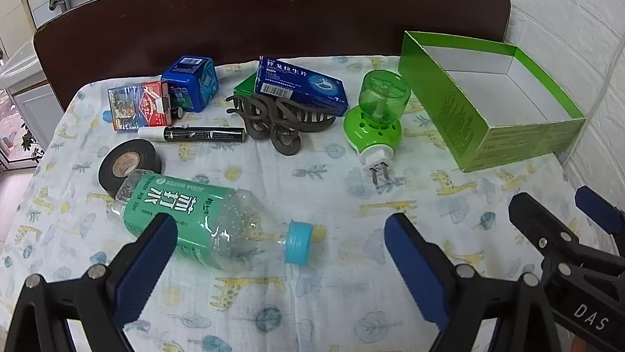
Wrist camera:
### If the photo is trimmed a little at a time from the top, which of the blue cap at (298,242) or the blue medicine pack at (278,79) gets cut off first?
the blue medicine pack

### A helper must lay a rope straight from the camera to one object. Which requires the shortest rope, the blue cap at (298,242) or the blue medicine pack?
the blue cap

